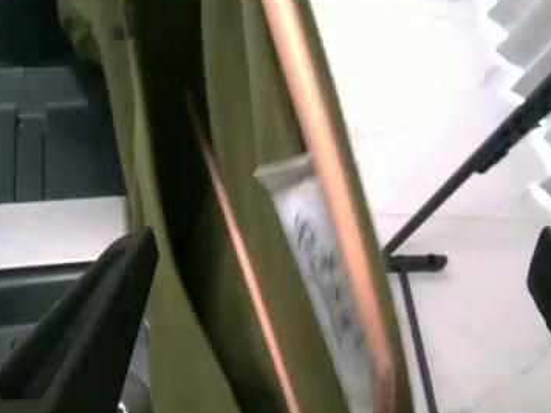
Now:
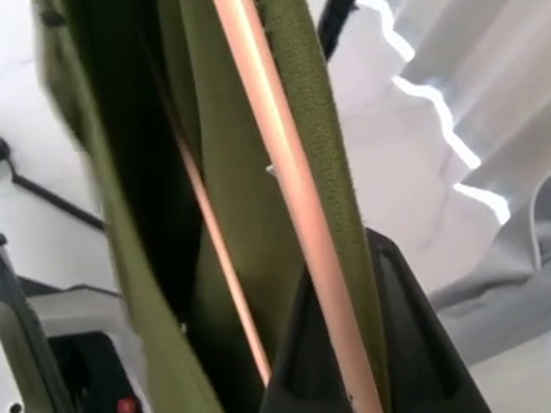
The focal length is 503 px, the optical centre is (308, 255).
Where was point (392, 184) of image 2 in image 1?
[503, 296]
